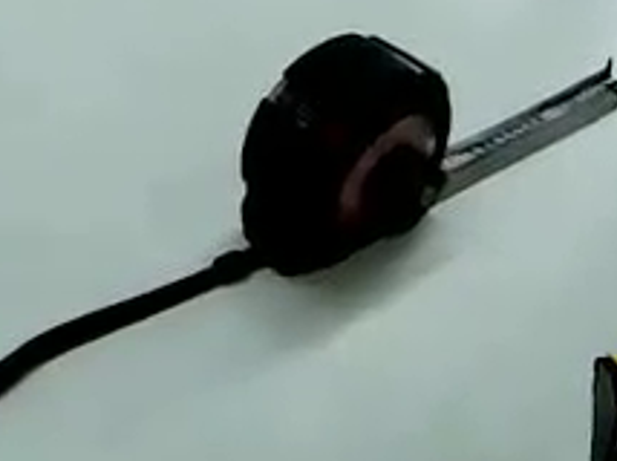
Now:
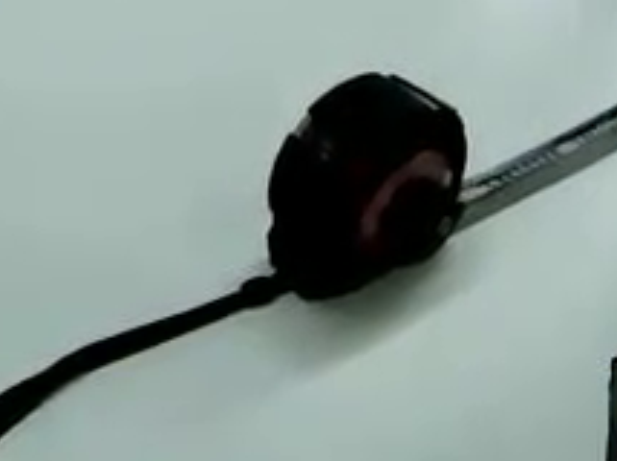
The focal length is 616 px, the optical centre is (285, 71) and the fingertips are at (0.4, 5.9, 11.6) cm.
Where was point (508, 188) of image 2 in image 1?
[492, 156]
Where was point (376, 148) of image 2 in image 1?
[356, 114]
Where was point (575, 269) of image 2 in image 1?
[560, 238]
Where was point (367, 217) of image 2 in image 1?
[348, 187]
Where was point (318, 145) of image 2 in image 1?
[295, 111]
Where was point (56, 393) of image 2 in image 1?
[28, 375]
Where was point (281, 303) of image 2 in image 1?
[256, 279]
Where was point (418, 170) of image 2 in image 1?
[401, 137]
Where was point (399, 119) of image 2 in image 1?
[381, 83]
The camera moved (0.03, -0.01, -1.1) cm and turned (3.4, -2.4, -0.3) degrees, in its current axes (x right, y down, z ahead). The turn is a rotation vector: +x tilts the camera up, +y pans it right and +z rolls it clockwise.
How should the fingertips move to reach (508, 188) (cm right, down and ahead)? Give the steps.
In image 1: (492, 156)
Lens distortion: too large to triangulate
Depth ≈ 31.6 cm
Right of the camera ≈ 12.2 cm
Down from the camera ≈ 6.4 cm
Offset = (right, down, depth) - fingertips = (12.2, 6.4, 31.6) - (0.4, 5.9, 11.6) = (11.8, 0.5, 20.0) cm
Between the fingers? no
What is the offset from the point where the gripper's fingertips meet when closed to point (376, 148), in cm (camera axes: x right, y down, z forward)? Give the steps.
In image 1: (356, 114)
Lens distortion: small
Corrected for the turn = (356, 114) rotated by (-3.4, 2.4, 0.3) degrees = (382, 152)
Parallax in x = 382 - 376 = 6 px, too small to triangulate
Depth ≈ 21.9 cm
Right of the camera = (x - centre x) · depth / focal length = (376 - 285) · 21.9 / 616 = 3.2 cm
Down from the camera = (y - centre y) · depth / focal length = (148 - 71) · 21.9 / 616 = 2.7 cm
Offset = (right, down, depth) - fingertips = (3.2, 2.7, 21.9) - (0.4, 5.9, 11.6) = (2.8, -3.2, 10.3) cm
Between the fingers? no
